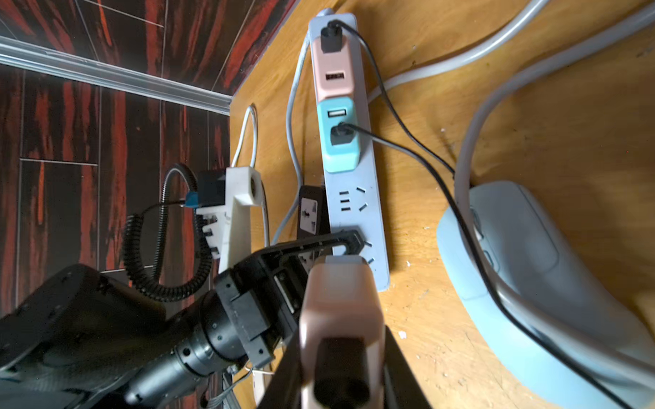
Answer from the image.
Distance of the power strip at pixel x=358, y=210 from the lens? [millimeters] 191 mm
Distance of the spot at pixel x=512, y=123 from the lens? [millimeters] 137 mm
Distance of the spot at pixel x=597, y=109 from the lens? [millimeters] 110 mm
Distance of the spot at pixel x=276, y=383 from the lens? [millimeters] 61 mm
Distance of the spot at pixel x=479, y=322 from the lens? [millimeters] 125 mm
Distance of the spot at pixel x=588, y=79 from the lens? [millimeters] 112 mm
